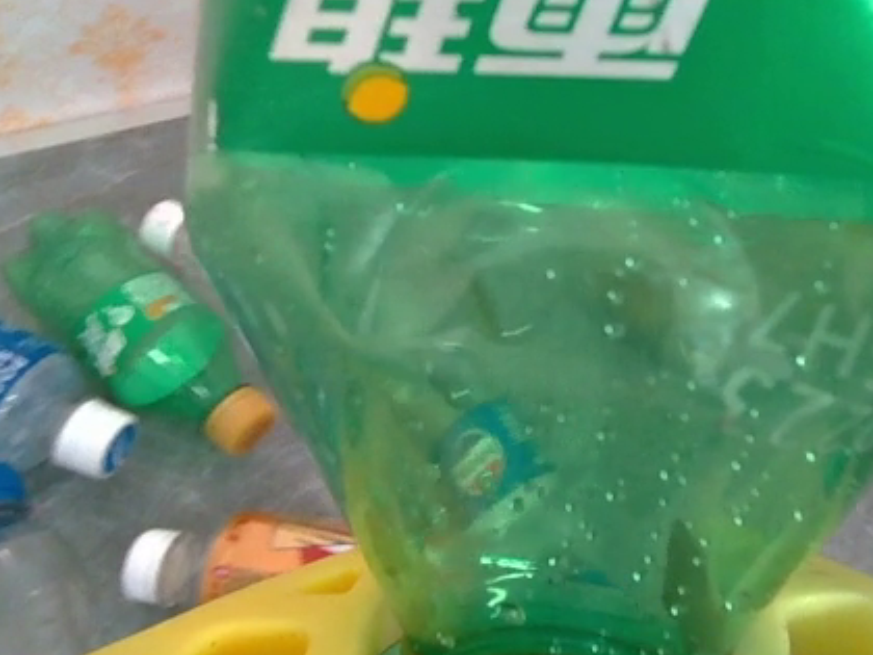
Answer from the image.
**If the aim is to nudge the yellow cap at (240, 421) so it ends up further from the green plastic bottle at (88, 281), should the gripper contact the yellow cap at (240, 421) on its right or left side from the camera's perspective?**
left

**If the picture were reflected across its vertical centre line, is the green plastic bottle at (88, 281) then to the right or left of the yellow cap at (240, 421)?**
right

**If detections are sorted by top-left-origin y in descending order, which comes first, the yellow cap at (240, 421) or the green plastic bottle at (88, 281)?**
the yellow cap

